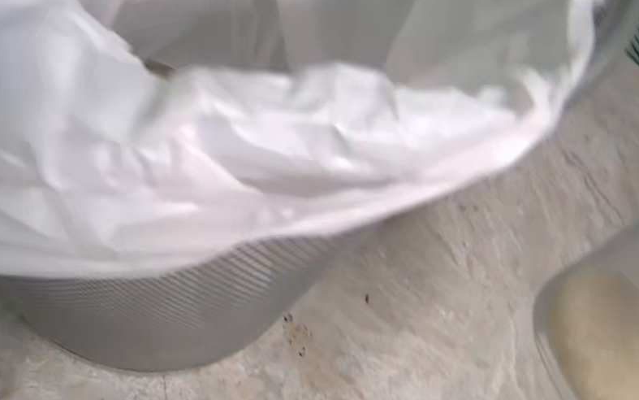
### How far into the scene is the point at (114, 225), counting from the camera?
3.8 inches

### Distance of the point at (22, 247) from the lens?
4.1 inches

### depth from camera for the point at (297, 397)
14.2 inches

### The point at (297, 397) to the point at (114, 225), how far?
11.4 inches

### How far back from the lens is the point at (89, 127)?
2.9 inches

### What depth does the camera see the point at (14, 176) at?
3.4 inches

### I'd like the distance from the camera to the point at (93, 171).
3.1 inches

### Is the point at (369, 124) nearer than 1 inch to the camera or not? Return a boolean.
False

